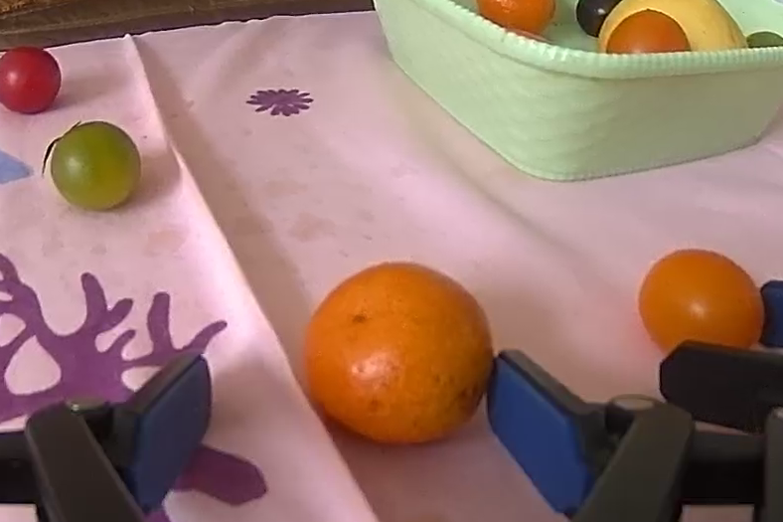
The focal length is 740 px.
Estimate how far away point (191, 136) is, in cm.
26.2
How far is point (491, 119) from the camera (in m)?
0.26
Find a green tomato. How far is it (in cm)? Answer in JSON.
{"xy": [95, 163], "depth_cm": 21.0}
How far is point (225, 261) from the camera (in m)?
0.19
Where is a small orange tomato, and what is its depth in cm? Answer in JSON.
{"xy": [701, 300], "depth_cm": 16.9}
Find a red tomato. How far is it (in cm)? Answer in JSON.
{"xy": [26, 80], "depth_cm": 26.5}
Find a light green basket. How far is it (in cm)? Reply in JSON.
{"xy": [598, 117], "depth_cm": 22.7}
